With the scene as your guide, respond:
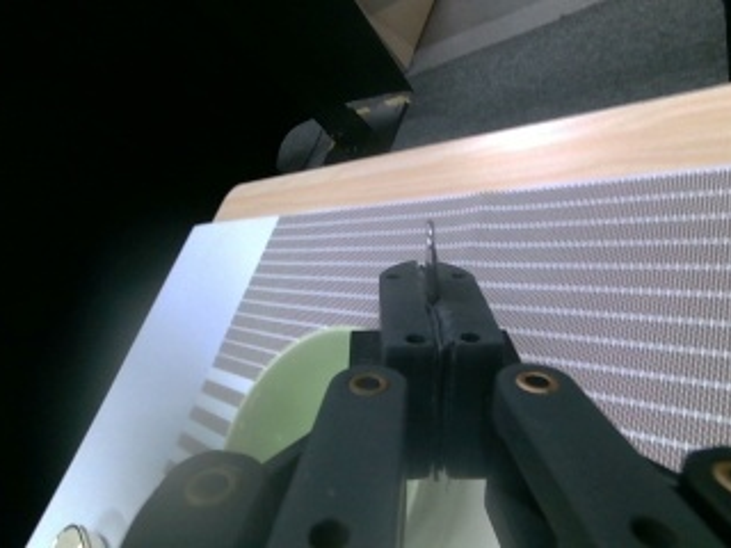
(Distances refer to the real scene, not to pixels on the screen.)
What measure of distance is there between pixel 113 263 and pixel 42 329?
189 millimetres

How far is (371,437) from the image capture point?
2.45 inches

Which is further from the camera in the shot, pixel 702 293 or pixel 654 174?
pixel 654 174

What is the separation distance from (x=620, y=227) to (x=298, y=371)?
6.98 inches

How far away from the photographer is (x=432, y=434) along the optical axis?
0.284 ft

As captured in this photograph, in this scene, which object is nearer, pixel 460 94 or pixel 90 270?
pixel 90 270

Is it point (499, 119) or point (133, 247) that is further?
point (499, 119)

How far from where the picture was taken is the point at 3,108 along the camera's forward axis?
0.98m

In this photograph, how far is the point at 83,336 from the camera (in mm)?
1032

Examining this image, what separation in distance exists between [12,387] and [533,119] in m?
1.23

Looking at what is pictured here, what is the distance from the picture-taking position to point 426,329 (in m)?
0.09

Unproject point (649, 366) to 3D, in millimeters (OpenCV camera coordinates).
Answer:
(119, 39, 203)

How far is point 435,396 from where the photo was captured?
8.6cm

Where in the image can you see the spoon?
(432, 243)

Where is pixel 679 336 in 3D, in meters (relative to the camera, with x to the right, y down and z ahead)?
(0.130, 0.026, 0.201)

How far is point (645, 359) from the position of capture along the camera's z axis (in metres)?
0.21

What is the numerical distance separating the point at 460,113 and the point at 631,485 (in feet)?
4.65

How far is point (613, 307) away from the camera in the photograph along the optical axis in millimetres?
225
